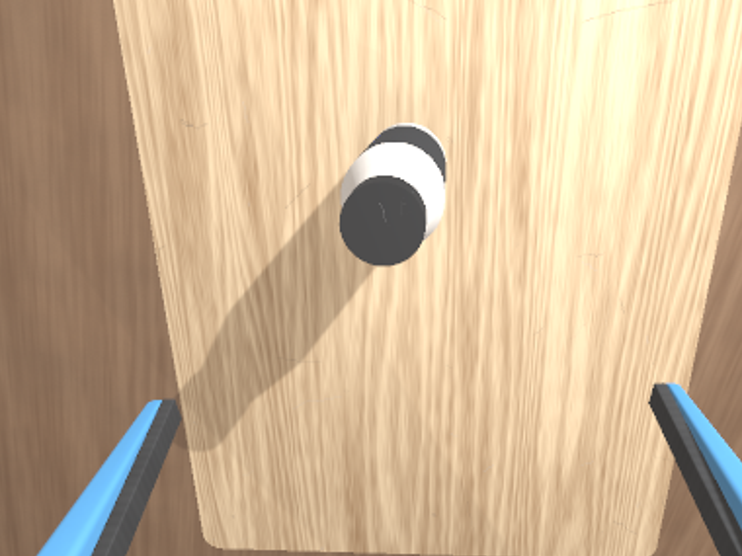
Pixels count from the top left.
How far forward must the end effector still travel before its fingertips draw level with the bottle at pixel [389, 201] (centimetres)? 10.9 centimetres
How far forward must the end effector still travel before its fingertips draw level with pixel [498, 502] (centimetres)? 18.0 centimetres
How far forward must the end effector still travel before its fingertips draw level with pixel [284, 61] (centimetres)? 25.1 centimetres
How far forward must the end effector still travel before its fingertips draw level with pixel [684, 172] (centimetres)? 22.5 centimetres
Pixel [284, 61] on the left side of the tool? yes
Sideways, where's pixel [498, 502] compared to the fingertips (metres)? 0.055 metres right
